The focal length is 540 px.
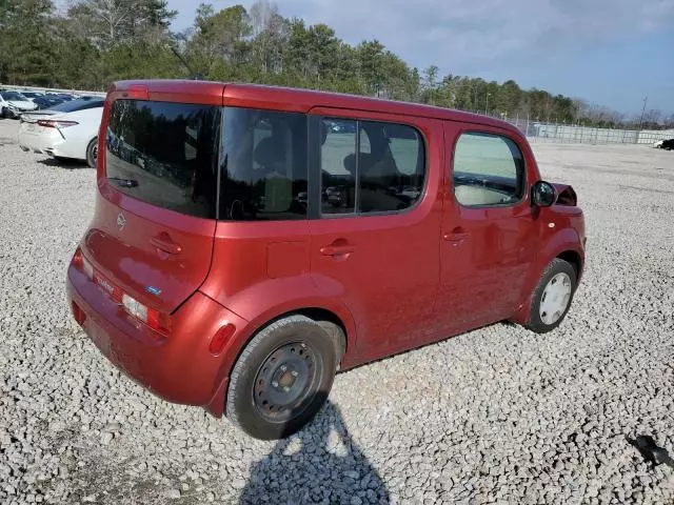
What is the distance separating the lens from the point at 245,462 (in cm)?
284

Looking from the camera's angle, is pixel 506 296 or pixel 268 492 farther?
pixel 506 296

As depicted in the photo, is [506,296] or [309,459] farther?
[506,296]

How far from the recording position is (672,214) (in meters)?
11.6

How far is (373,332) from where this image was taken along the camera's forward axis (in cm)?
328

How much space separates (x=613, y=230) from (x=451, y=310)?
23.1 feet

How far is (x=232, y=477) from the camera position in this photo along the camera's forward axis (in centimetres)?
273

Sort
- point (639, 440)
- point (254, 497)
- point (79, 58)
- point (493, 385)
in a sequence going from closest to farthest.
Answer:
1. point (254, 497)
2. point (639, 440)
3. point (493, 385)
4. point (79, 58)

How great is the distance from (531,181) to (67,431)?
3.51 m

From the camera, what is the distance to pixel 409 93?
62625mm

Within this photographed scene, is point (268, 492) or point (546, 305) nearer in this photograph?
point (268, 492)

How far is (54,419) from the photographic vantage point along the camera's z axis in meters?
3.06

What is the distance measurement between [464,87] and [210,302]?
79711 mm

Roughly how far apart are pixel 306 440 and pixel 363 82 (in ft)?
205

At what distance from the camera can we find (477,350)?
4328mm

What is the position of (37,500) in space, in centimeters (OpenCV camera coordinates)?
(-136, 113, 247)

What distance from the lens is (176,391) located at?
2.67 m

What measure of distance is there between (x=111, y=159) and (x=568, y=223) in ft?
11.5

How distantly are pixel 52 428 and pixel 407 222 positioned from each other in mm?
2305

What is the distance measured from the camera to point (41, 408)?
3148mm

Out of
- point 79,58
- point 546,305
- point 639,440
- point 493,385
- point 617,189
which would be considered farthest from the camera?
point 79,58

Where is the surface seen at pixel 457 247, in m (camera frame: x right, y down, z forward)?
(0.79, -0.03, 3.55)

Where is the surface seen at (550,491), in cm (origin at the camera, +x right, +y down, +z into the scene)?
(110, 124, 280)
